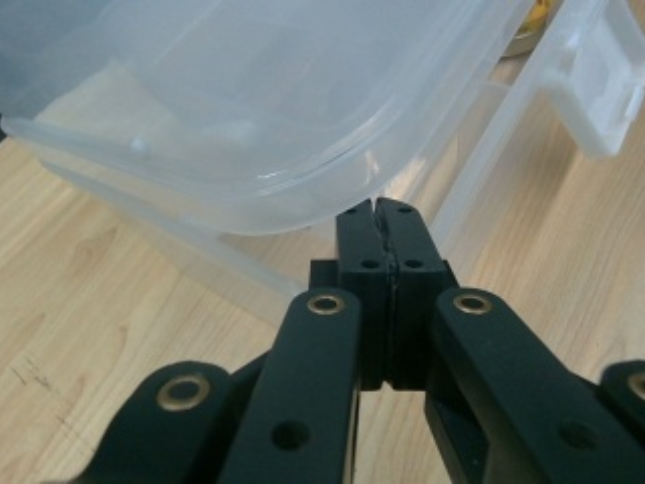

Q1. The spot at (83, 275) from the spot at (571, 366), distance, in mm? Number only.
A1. 282

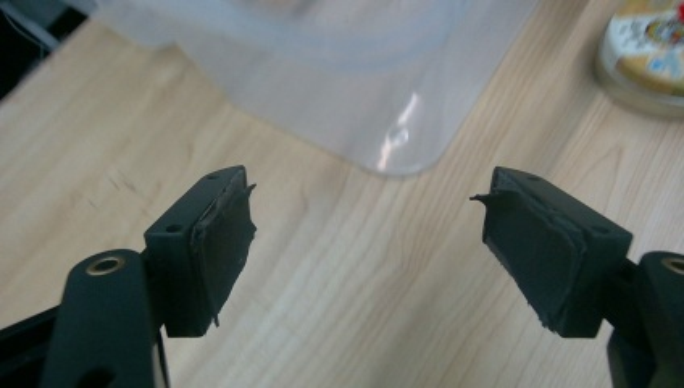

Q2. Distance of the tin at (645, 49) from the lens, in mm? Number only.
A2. 164

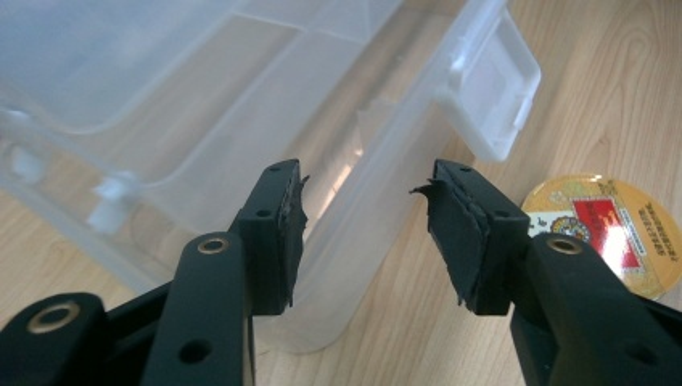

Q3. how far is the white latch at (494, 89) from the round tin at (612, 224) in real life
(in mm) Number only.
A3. 88

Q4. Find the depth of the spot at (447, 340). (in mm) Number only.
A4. 177

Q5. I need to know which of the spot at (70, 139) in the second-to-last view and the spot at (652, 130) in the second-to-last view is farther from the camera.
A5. spot at (70, 139) in the second-to-last view

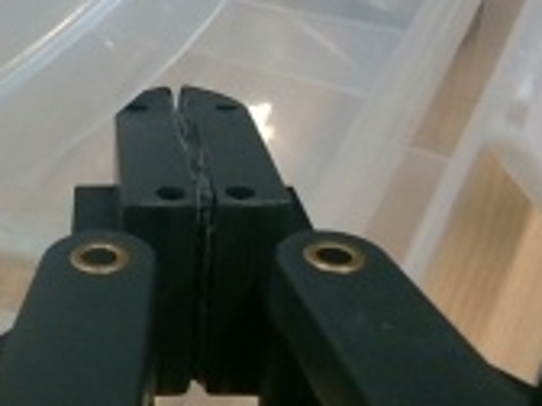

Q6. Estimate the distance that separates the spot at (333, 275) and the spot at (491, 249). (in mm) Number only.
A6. 231

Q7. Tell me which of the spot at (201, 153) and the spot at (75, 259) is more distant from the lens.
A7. spot at (201, 153)

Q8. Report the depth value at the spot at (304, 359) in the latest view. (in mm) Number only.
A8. 75

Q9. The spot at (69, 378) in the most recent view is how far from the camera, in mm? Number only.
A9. 59

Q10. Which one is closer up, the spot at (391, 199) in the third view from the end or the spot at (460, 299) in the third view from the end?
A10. spot at (460, 299) in the third view from the end

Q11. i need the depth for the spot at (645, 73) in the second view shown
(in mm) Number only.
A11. 159

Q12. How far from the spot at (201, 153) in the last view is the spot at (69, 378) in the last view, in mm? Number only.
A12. 48

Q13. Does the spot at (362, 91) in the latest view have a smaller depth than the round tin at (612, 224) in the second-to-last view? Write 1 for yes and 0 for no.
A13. 0

